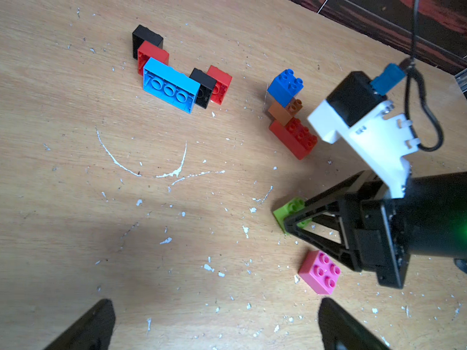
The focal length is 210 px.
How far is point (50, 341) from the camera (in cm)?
15.8
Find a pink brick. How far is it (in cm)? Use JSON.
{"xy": [320, 272], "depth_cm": 22.8}
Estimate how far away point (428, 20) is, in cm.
51.2
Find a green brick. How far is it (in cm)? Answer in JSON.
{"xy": [290, 206], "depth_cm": 24.1}
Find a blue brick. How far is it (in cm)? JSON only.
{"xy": [167, 83], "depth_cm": 24.8}
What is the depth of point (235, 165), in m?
0.266
